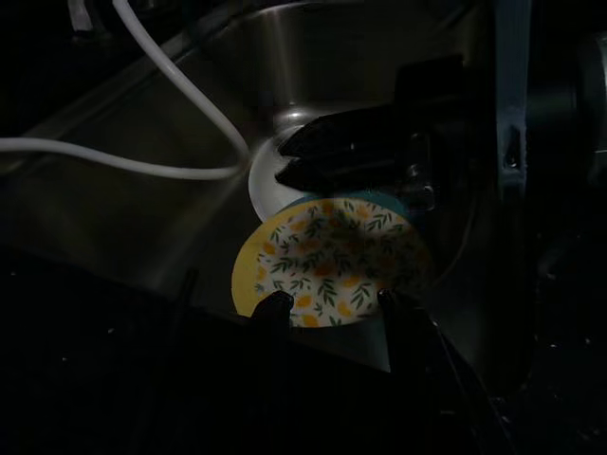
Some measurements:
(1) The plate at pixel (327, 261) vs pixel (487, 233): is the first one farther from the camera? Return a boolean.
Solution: true
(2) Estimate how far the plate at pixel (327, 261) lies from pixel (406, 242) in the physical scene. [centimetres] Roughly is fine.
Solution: 9 centimetres
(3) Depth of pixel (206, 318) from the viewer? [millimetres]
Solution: 147 millimetres
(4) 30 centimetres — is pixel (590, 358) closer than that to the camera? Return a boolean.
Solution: true
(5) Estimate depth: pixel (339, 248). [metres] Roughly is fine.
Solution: 0.44 metres
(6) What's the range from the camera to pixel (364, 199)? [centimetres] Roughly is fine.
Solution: 47 centimetres
